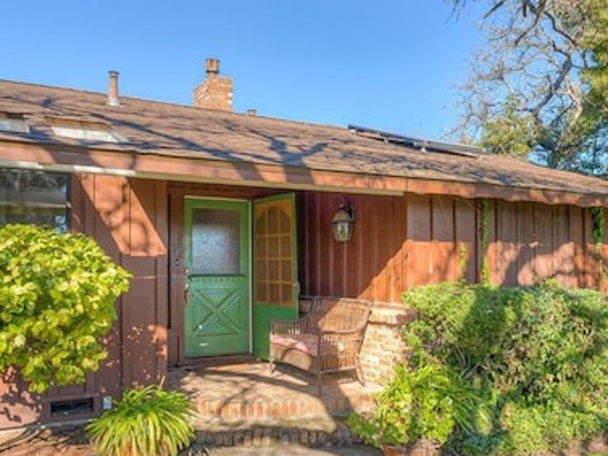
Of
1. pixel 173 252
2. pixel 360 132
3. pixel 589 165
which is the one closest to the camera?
pixel 173 252

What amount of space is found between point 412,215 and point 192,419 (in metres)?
3.20

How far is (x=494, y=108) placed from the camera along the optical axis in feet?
60.7

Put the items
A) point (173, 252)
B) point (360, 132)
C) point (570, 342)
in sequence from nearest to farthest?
point (570, 342)
point (173, 252)
point (360, 132)

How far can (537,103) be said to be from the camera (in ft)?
57.9

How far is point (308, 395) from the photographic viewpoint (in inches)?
227

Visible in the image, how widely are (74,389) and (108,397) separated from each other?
31 cm

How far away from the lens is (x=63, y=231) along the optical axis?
5.48 m

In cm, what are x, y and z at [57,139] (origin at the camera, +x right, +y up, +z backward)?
(-197, 71, -470)

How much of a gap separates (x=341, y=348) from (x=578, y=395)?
2.63 metres

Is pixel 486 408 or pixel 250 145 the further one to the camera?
pixel 250 145

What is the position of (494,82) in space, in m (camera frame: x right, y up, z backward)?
(6.51, 4.96, -18.34)

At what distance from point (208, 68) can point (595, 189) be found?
7156mm

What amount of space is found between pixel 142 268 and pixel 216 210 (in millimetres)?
2416

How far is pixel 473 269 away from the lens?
6930 mm

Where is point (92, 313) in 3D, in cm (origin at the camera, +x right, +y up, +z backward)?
(-158, -65, -440)

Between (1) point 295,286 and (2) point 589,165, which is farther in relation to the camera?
(2) point 589,165

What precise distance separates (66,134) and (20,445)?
273cm

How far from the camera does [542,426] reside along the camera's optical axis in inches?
203

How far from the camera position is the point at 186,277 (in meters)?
7.63

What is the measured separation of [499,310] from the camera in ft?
17.7

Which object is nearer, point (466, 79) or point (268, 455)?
point (268, 455)

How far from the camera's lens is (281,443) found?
201 inches
